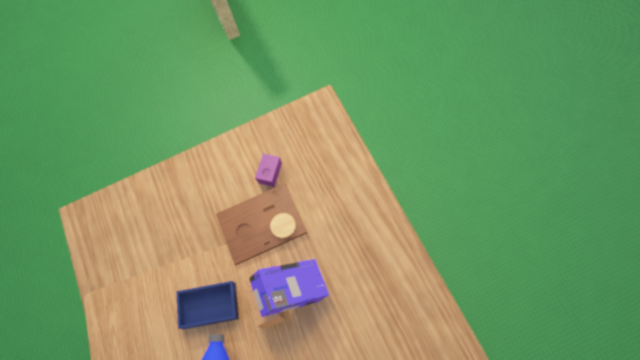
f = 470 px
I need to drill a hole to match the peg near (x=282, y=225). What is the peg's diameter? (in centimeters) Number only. 5.3
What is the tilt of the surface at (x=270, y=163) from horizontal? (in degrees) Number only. 1
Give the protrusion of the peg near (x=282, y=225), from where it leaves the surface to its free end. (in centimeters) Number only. 0.9
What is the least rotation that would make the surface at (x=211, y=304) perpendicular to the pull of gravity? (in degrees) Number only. 0
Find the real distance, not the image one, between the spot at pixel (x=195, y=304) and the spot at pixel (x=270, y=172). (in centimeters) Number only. 31.6
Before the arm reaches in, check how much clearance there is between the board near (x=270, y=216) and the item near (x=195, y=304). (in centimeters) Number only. 3.7
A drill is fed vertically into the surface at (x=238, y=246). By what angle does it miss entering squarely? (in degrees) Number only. 0
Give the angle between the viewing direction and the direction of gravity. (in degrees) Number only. 23
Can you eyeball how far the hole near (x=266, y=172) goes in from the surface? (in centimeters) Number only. 0.3
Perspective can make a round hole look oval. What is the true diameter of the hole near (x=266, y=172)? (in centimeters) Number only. 2.0
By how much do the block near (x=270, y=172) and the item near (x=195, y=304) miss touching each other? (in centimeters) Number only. 22.3
